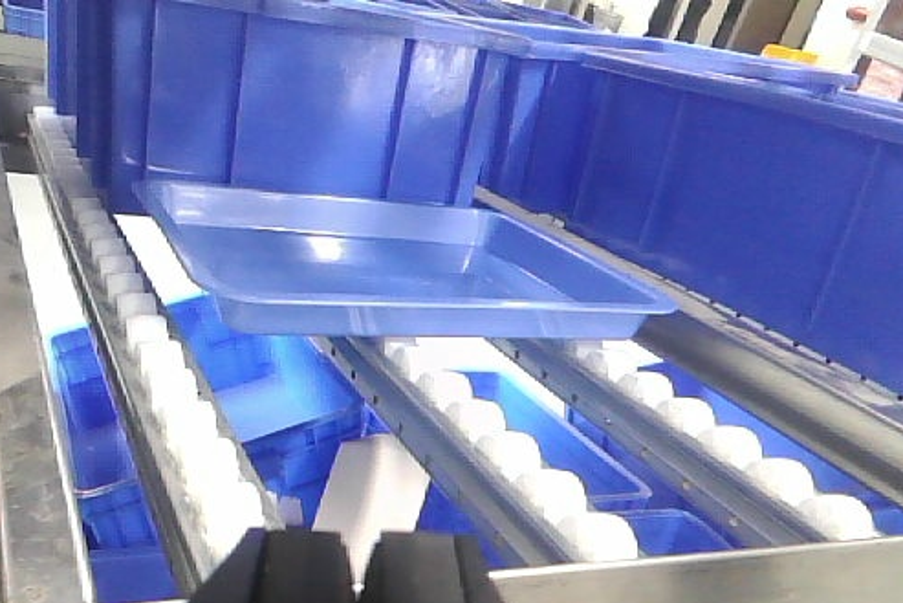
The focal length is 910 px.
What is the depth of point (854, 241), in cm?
63.6
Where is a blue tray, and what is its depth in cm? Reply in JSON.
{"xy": [389, 261], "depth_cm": 67.2}
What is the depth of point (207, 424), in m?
0.408
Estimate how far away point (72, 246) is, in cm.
63.4
